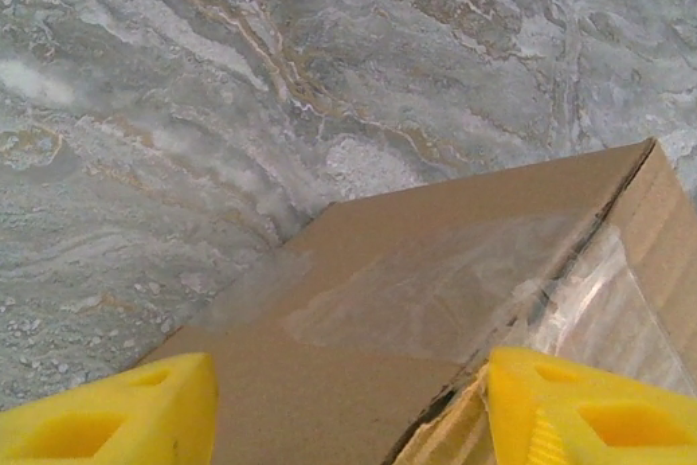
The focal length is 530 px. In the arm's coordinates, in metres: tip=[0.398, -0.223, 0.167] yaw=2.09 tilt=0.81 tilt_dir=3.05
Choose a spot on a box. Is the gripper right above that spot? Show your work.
Box: pixel (349, 347)
Where the gripper would land: (162, 323)
Error right in the picture ~ 0.017 m
Error up in the picture ~ 0.002 m
Picture right, in the arm's axes = (cos(yaw), sin(yaw)) = (cos(2.09), sin(2.09)) = (-0.496, 0.868)
Picture up, in the arm's axes = (-sin(yaw), cos(yaw)) = (-0.868, -0.496)
Move = error right * picture right + error up * picture up = 0.017 * (-0.496, 0.868) + 0.002 * (-0.868, -0.496) = (-0.010, 0.014) m
Goal = tip + move = (0.398, -0.223) + (-0.010, 0.014) = (0.388, -0.209) m
Length of the move = sqrt((-0.010)**2 + 0.014**2) = 0.017 m
Lined up (within 0.02 m)? 0.017 < 0.02, so yes
